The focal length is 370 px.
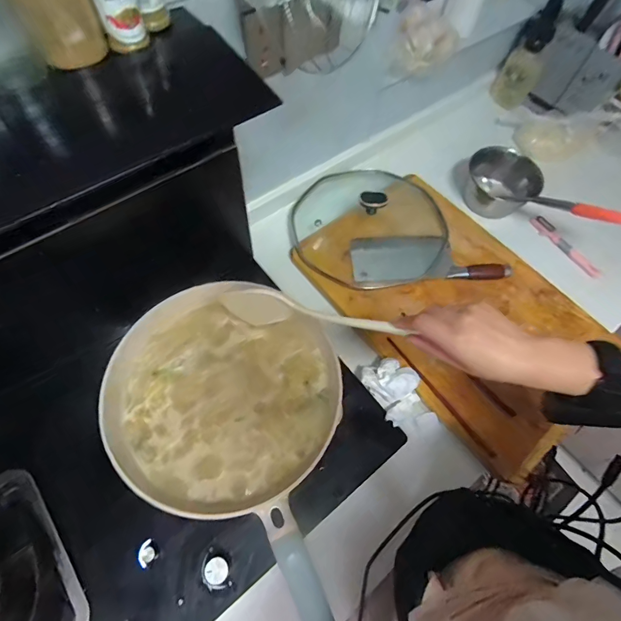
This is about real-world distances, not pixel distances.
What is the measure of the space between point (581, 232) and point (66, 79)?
40.01 inches

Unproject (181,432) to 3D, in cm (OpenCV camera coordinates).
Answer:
(-16.9, 16.0, 48.8)

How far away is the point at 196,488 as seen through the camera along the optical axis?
0.457m

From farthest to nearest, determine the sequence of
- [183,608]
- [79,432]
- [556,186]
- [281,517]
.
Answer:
[556,186]
[79,432]
[183,608]
[281,517]

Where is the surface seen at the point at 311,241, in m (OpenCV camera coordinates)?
(0.001, -0.137, 0.736)

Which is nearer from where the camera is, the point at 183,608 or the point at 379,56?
the point at 183,608

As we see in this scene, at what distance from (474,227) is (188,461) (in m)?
0.684

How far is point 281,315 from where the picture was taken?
1.839 feet

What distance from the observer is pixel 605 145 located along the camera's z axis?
844 mm

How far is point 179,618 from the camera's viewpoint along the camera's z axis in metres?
0.485

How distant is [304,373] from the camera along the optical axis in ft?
1.771

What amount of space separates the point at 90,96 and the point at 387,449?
0.620 m

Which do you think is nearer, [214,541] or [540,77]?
[214,541]

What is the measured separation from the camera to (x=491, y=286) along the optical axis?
71.6 centimetres

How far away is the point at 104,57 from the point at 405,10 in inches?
24.12

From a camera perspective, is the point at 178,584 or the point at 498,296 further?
the point at 498,296

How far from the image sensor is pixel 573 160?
2.873ft

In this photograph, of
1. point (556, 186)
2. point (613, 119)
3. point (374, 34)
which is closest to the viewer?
point (374, 34)

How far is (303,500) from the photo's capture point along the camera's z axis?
572 mm

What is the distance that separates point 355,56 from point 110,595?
0.998m

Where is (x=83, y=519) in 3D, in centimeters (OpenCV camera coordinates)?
(-31.9, 29.4, 52.2)

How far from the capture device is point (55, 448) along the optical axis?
531 mm

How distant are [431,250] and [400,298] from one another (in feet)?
0.391
